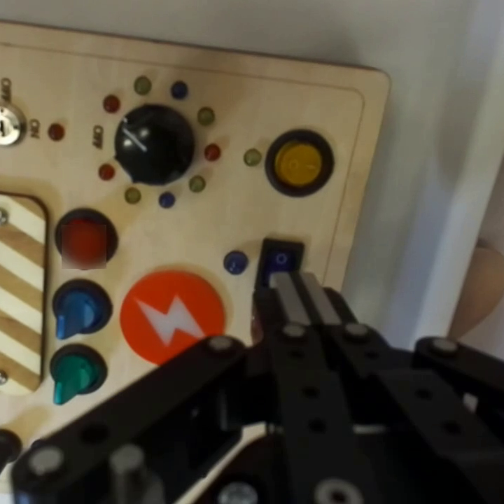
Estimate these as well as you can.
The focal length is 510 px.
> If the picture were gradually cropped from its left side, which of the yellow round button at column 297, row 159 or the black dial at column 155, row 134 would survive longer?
the yellow round button
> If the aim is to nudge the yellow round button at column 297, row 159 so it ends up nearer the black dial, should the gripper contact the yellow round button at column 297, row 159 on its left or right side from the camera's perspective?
right
